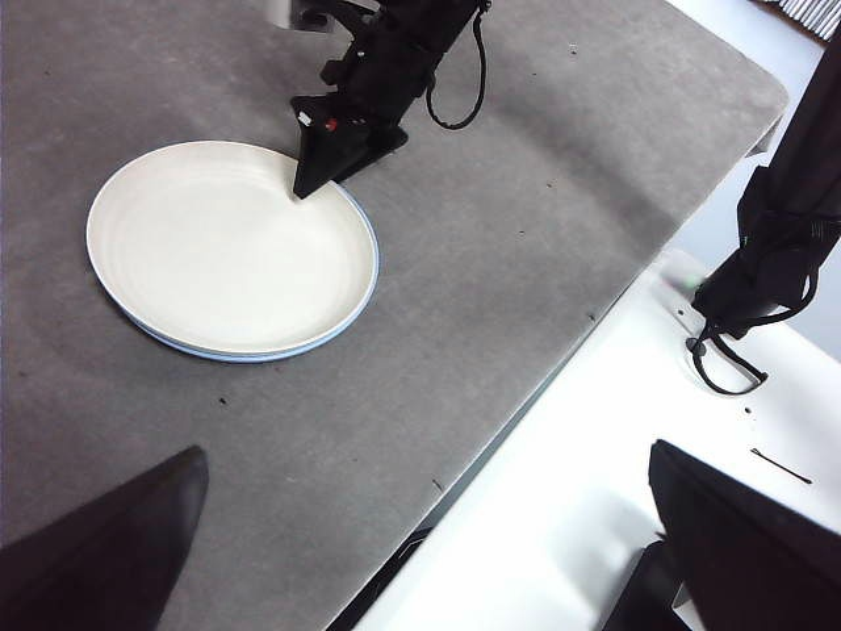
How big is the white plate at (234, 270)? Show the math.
Actual size ≈ 21.4 cm
Edges: (92, 206), (368, 297)
Size in the image = √((368 - 92)² + (297 - 206)²) = 291 px
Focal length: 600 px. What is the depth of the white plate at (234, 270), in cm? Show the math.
Distance from the camera = focal length × actual size / size in the image = 600 × 21.4 / 291 = 44.1 cm
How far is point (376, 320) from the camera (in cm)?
48.1
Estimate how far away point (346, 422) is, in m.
0.429
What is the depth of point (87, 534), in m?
0.087
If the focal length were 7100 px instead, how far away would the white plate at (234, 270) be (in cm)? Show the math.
Distance from the camera = focal length × actual size / size in the image = 7100 × 21.4 / 291 = 522.1 cm
